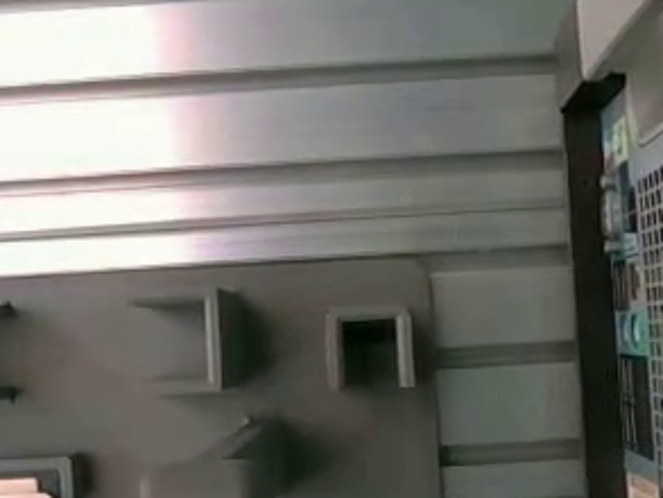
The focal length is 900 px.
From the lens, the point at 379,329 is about 34 cm away.
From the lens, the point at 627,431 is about 33 cm away.
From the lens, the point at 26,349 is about 37 cm away.
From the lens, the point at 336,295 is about 36 cm away.
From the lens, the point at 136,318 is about 37 cm away.
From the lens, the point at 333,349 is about 32 cm away.
